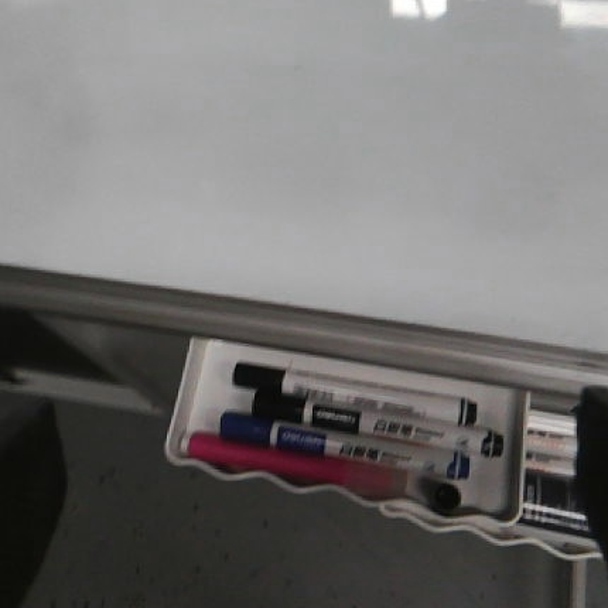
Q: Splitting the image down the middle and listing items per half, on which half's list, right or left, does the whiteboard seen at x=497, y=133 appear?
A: right
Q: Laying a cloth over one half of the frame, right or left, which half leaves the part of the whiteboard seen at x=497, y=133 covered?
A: right
